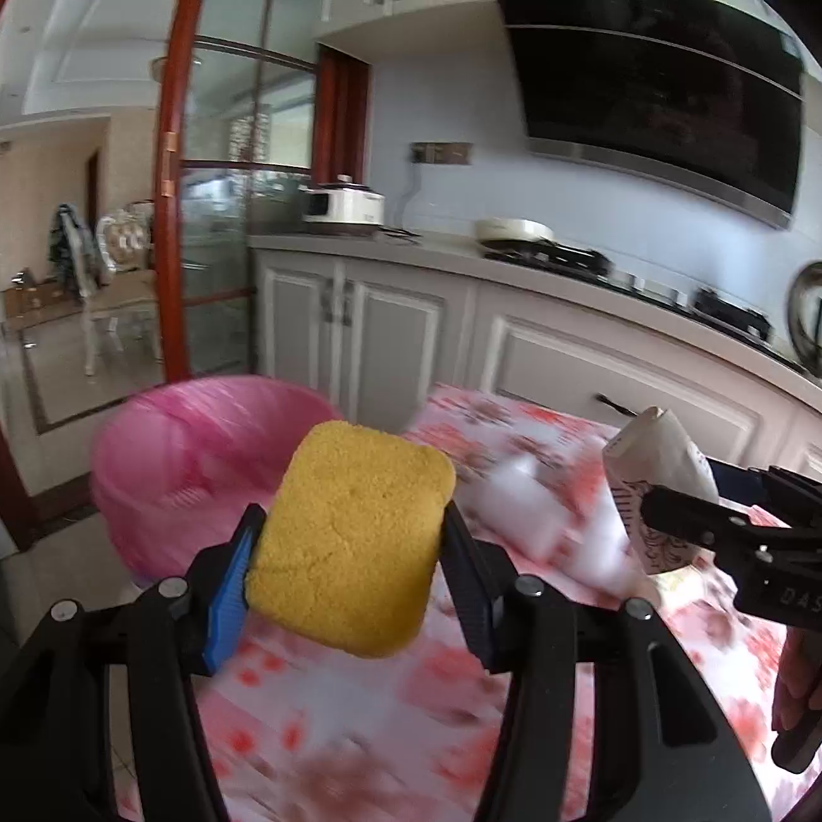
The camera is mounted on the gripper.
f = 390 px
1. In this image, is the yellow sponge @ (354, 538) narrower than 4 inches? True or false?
true
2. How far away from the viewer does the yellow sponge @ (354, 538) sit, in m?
0.101 metres
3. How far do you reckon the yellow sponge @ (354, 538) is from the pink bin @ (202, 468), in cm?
40.3 centimetres
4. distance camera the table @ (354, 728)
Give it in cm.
18.2 centimetres
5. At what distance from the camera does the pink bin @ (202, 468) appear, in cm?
45.6 centimetres
